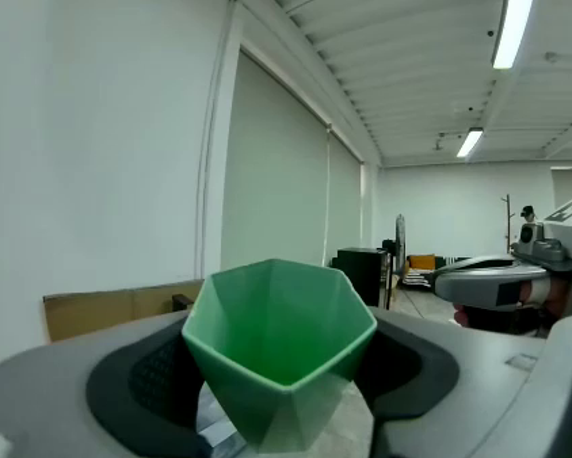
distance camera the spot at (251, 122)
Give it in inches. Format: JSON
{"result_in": 52.0}
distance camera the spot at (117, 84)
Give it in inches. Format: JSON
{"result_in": 19.0}
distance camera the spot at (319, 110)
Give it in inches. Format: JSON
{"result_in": 81.7}
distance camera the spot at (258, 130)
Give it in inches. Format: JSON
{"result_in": 54.4}
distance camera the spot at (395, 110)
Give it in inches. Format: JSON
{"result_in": 94.4}
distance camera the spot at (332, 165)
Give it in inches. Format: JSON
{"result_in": 102.3}
